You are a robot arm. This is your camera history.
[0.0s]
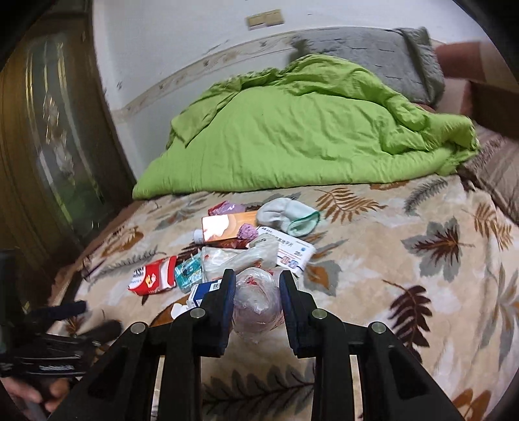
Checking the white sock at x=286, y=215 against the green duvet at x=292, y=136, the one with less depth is the white sock.
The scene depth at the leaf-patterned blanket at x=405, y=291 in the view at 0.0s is 7.2 inches.
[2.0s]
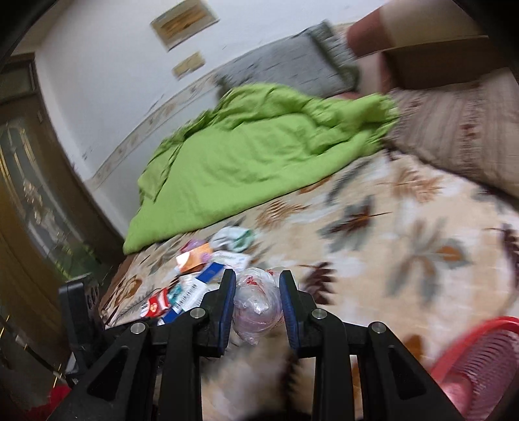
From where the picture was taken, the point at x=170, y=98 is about 33.2 inches away.
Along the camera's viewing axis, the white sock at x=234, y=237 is 18.1 inches out.
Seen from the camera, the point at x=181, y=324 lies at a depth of 2.7 inches.
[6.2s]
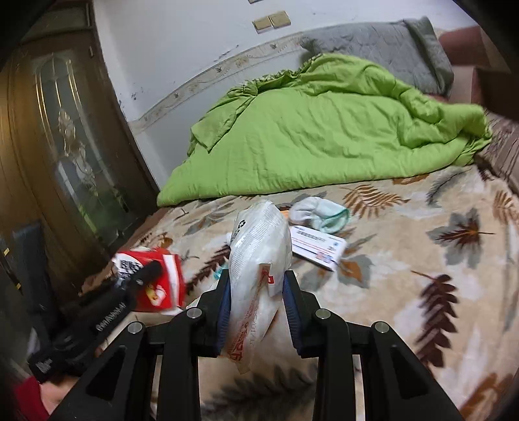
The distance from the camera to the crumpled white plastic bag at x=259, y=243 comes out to 4.7 inches.
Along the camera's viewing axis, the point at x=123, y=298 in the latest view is 4.7 inches out.
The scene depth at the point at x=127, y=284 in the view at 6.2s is 5.8 inches.
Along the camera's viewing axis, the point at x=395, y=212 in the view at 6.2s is 11.5 inches out.
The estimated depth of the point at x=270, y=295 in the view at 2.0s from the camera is 4.1 inches.
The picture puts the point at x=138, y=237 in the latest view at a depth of 25.6 inches.
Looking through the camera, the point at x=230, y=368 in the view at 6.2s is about 7.2 inches away.
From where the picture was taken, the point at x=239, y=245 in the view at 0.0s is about 12.9 inches away.
